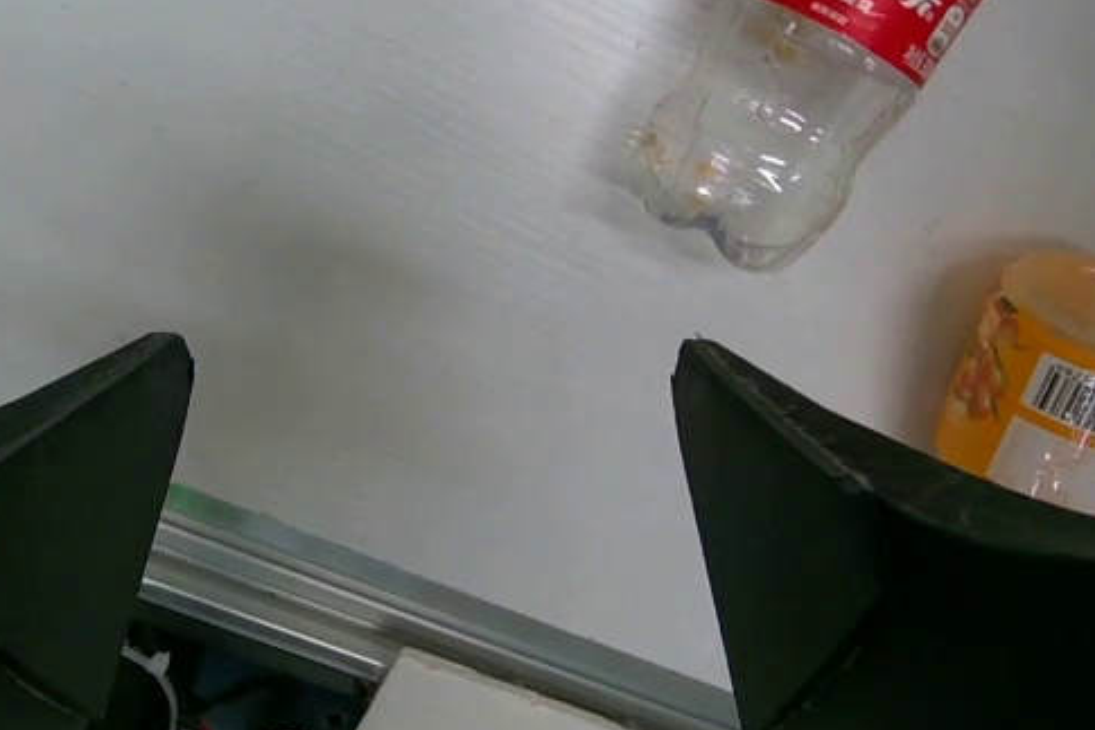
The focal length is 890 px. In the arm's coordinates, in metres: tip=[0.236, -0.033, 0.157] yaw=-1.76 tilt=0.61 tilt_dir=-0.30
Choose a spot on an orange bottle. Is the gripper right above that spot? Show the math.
Orange bottle: at (1071, 407)
Going straight down, the gripper lands at: (413, 182)
Offset right in the picture: about 0.189 m
Offset up in the picture: about -0.056 m
Picture right, in the arm's axes = (cos(yaw), sin(yaw)) = (cos(-1.76), sin(-1.76)) = (-0.188, -0.982)
Picture up, in the arm's axes = (-sin(yaw), cos(yaw)) = (0.982, -0.188)
Move = offset right * picture right + offset up * picture up = 0.189 * (-0.188, -0.982) + (-0.056) * (0.982, -0.188) = (-0.091, -0.175) m
Goal = tip + move = (0.236, -0.033) + (-0.091, -0.175) = (0.145, -0.208) m
Length of the move = sqrt((-0.091)^2 + (-0.175)^2) = 0.197 m
Lined up (within 0.02 m)? 0.197 >= 0.02, so no
